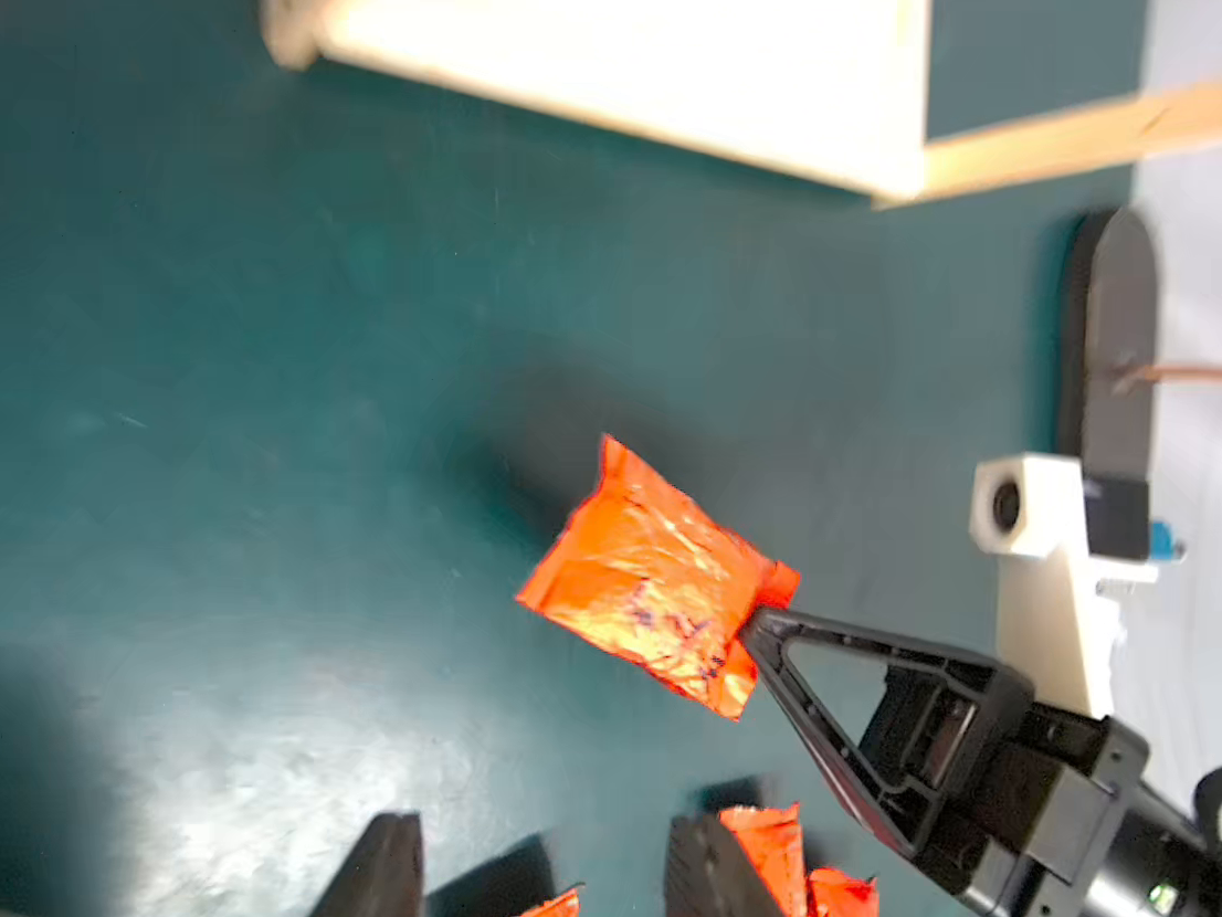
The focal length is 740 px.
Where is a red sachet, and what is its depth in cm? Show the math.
Location: (645, 579)
Endpoints: (626, 658), (707, 516)
Size in the image = √((707 - 626)² + (658 - 516)²) = 163 px
Real size ≈ 4.9 cm
Depth = focal length × real size / size in the image = 740 × 4.9 / 163 = 22.2 cm
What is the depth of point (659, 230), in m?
0.293
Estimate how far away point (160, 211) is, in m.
0.194
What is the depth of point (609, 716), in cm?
29.3
